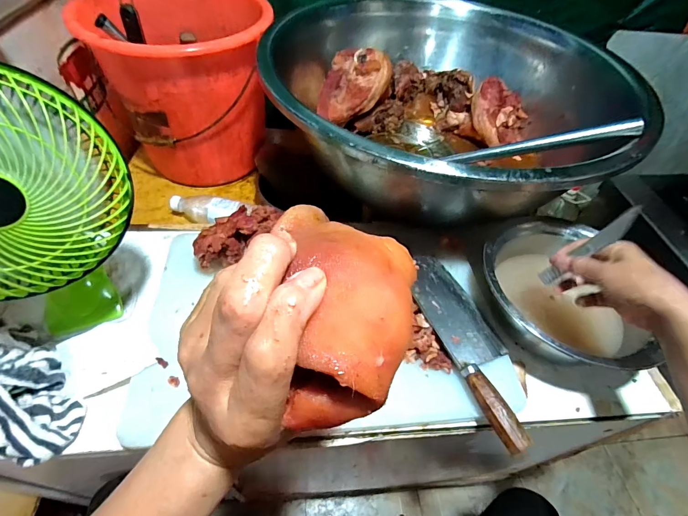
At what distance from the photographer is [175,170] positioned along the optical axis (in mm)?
813

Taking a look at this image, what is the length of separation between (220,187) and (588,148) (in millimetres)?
790

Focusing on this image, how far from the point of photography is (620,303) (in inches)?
15.12

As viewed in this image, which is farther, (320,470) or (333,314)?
(320,470)

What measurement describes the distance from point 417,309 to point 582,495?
0.964 metres

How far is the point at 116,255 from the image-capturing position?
0.578m

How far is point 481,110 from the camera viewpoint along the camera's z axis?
0.747 meters

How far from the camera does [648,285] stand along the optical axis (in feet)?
1.164

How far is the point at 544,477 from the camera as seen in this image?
101.4 cm

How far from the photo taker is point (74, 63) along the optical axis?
2.426 feet

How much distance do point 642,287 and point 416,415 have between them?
0.940 feet

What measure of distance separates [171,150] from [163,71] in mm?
180

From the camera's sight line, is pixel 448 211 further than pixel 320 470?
No

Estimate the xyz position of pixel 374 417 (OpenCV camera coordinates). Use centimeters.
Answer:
(3.8, 19.9, 43.7)

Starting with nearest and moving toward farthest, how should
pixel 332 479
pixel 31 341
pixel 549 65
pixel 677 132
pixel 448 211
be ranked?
pixel 31 341, pixel 448 211, pixel 549 65, pixel 332 479, pixel 677 132

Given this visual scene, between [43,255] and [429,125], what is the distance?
0.775 m

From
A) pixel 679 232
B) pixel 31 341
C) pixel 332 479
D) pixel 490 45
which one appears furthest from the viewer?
pixel 679 232

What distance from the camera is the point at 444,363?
1.519 ft

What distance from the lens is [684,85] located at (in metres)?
1.232

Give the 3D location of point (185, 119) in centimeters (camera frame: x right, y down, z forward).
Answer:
(-32.2, -28.1, 71.0)

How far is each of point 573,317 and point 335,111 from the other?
577 millimetres

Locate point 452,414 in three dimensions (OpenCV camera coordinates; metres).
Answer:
(0.137, 0.197, 0.441)

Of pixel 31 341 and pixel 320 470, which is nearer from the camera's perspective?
pixel 31 341
